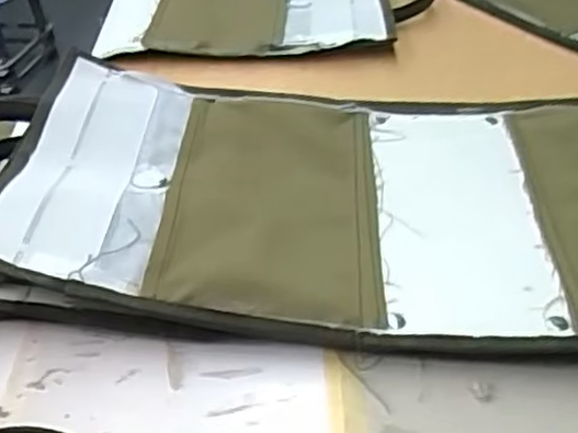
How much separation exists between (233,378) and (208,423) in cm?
2.9

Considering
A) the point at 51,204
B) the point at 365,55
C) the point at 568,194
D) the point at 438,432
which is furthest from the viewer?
the point at 365,55

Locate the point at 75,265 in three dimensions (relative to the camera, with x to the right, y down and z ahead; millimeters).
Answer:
(-108, 25, 378)

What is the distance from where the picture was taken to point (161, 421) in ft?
1.157

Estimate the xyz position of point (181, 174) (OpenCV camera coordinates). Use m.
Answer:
(-0.066, -0.025, 0.467)

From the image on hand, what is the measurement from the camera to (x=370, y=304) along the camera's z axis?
15.40 inches

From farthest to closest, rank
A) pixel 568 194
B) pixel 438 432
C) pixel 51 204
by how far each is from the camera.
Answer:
1. pixel 568 194
2. pixel 51 204
3. pixel 438 432

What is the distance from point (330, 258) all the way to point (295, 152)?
10.6 centimetres

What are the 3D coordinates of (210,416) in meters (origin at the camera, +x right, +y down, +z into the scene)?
(-0.037, 0.093, 0.354)

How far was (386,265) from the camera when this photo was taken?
421 millimetres

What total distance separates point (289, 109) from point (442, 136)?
0.338 feet

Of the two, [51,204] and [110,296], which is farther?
[51,204]

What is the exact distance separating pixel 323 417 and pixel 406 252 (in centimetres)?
11.6

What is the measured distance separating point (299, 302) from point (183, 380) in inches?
2.72

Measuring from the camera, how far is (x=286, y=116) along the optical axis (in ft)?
1.721

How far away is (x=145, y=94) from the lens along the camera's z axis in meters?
0.531

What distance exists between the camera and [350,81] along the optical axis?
26.05 inches

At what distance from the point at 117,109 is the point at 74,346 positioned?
0.616 feet

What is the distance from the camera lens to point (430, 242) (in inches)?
17.23

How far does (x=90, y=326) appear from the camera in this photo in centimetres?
39.2

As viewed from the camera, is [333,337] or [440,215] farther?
[440,215]

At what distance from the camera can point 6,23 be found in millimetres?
2509

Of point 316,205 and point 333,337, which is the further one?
point 316,205
